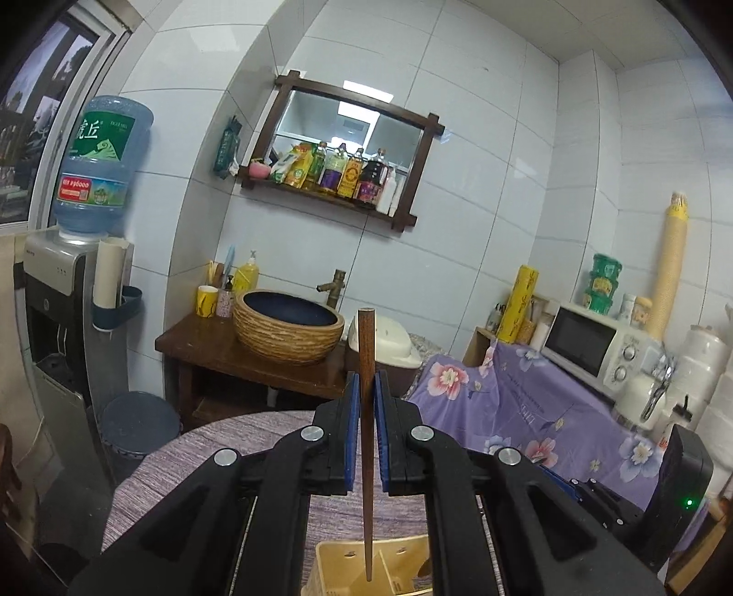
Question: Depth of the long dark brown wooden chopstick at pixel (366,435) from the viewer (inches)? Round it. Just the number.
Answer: 5

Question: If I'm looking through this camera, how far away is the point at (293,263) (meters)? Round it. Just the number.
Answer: 1.14

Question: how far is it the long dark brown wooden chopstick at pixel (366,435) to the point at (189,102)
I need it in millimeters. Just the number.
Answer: 980

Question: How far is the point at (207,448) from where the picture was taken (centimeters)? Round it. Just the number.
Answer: 40

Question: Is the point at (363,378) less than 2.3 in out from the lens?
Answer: No.

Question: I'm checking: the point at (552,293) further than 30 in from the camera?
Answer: Yes.

